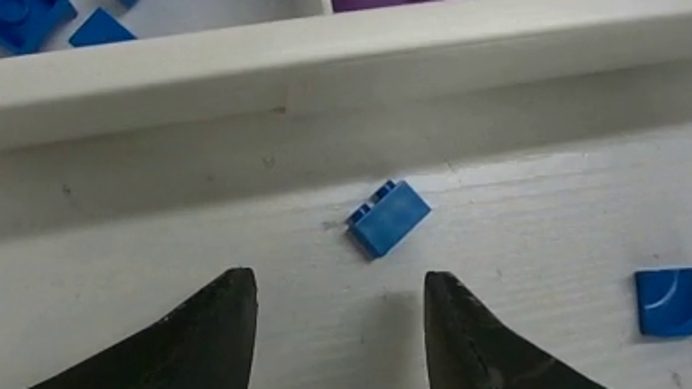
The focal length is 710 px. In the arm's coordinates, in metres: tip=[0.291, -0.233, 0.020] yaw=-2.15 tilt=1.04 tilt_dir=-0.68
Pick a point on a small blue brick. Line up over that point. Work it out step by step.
Small blue brick: at (389, 218)
Where the gripper would land: (342, 288)
Offset right in the picture ≈ 0.010 m
Offset up in the picture ≈ 0.015 m
Picture right, in the arm's axes = (cos(yaw), sin(yaw)) = (cos(-2.15), sin(-2.15)) = (-0.547, -0.837)
Picture up, in the arm's axes = (-sin(yaw), cos(yaw)) = (0.837, -0.547)
Move = offset right × picture right + offset up × picture up = 0.010 × (-0.547, -0.837) + 0.015 × (0.837, -0.547) = (0.007, -0.017) m
Target = tip + move = (0.291, -0.233) + (0.007, -0.017) = (0.298, -0.250) m
Distance to move = √(0.007² + (-0.017)²) = 0.018 m
Already lined up (within 0.02 m)? 0.018 < 0.02, so yes
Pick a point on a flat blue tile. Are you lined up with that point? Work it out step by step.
Flat blue tile: at (676, 303)
Where the gripper would land: (342, 288)
Offset right in the picture ≈ 0.079 m
Offset up in the picture ≈ -0.004 m
Picture right, in the arm's axes = (cos(yaw), sin(yaw)) = (cos(-2.15), sin(-2.15)) = (-0.547, -0.837)
Picture up, in the arm's axes = (-sin(yaw), cos(yaw)) = (0.837, -0.547)
Move = offset right × picture right + offset up × picture up = 0.079 × (-0.547, -0.837) + (-0.004) × (0.837, -0.547) = (-0.047, -0.064) m
Target = tip + move = (0.291, -0.233) + (-0.047, -0.064) = (0.244, -0.297) m
Distance to move = √((-0.047)² + (-0.064)²) = 0.079 m
Lined up (within 0.02 m)? 0.079 ≥ 0.02, so no
